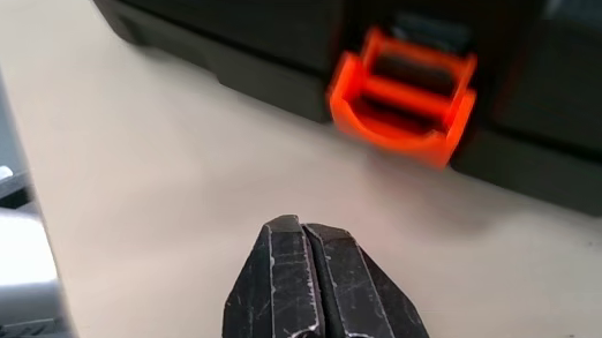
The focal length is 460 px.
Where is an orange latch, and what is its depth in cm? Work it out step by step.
Position in the image: (404, 96)
Opposite edges: (339, 67), (468, 116)
Size in the image = sqrt((468 - 339)^2 + (116 - 67)^2) = 138 px
True size ≈ 2.9 cm
Distance from the camera = focal length * true size / size in the image = 460 * 2.9 / 138 = 9.7 cm
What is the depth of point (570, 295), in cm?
10.4
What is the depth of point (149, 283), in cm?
12.2
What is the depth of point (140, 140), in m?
0.14
